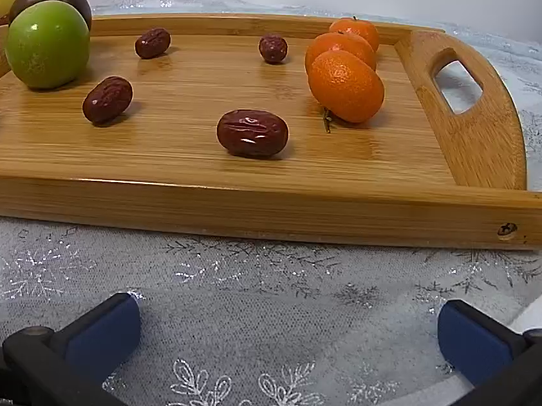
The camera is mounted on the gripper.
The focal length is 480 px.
**If the wrist rolled 180 degrees so the camera is upside down, would the green apple show up to the left or right of the small orange near (340, 81)?**
right

**Which direction should a lid resting on the small orange near (340, 81) be shifted in the image to cover the green apple instead, left or right?**
left

